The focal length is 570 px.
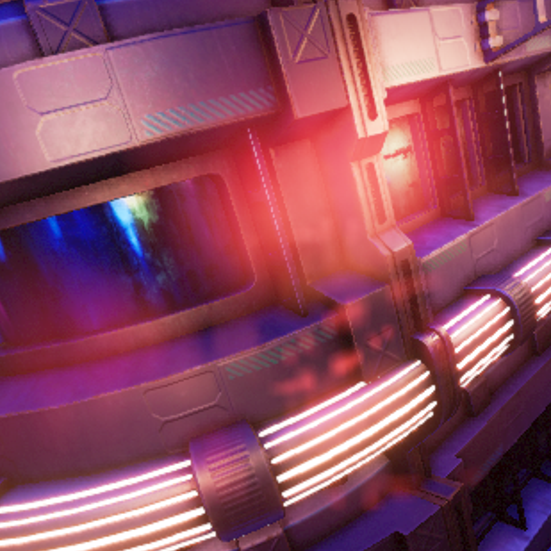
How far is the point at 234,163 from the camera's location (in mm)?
5007

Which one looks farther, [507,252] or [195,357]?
[507,252]

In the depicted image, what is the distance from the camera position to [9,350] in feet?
18.0

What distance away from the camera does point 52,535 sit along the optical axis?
14.3 ft

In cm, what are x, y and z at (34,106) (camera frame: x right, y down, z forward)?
(-156, -108, 418)

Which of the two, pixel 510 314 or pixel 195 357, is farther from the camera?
pixel 510 314

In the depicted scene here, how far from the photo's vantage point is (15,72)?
13.6 ft

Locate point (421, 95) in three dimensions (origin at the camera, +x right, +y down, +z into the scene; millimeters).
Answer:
(1699, -2013, 6622)

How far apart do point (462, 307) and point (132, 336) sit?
134 inches

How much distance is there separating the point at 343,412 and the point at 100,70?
3.07 m

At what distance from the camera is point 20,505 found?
182 inches

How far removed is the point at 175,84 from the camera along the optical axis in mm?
4267

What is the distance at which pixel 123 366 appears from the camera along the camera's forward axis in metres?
4.91

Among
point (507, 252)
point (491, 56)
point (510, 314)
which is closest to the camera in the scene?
point (510, 314)

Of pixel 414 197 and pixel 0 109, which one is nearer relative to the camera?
pixel 0 109

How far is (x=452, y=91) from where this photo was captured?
646cm

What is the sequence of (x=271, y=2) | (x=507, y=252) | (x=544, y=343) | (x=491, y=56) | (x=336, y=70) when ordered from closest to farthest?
(x=336, y=70)
(x=271, y=2)
(x=491, y=56)
(x=507, y=252)
(x=544, y=343)

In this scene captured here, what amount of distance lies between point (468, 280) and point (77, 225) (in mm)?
4121

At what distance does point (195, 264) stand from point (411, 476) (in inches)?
125

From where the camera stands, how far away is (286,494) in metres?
4.46

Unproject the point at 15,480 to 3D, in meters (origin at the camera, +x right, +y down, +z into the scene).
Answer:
(-2.21, 1.79, 5.05)

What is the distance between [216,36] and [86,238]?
6.43 feet

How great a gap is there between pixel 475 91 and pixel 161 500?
615cm
